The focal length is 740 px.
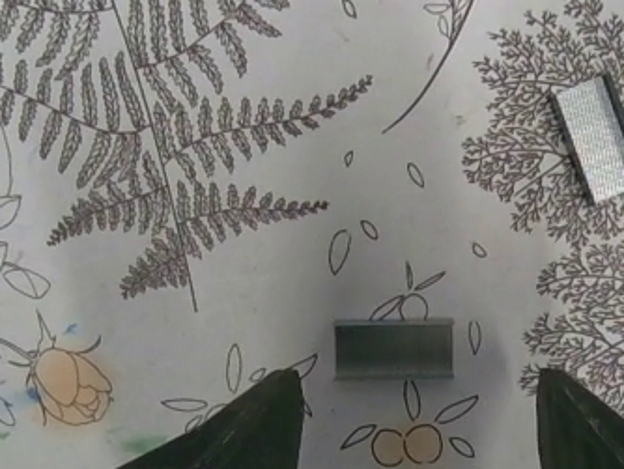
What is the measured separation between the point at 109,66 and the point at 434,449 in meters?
0.110

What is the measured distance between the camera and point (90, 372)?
0.564 ft

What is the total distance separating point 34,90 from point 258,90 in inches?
1.87

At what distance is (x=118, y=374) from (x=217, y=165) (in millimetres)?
52

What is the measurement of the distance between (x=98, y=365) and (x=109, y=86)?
61 mm

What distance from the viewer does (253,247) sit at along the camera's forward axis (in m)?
0.165

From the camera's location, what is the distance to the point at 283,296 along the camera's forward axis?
6.50 inches

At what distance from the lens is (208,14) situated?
162 millimetres

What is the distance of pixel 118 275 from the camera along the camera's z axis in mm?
169

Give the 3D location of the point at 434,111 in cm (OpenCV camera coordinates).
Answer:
(2.6, -2.6, 15.8)

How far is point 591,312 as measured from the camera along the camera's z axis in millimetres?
157

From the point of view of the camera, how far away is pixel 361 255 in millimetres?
162

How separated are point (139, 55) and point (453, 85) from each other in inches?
2.62

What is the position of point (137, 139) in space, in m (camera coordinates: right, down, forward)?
(-0.037, -0.020, 0.166)

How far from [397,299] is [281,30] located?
0.062 metres

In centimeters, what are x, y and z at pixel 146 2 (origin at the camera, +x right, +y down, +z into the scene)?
(-3.4, -4.8, 16.4)

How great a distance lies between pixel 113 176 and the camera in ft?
0.550

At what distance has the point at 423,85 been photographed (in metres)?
0.158
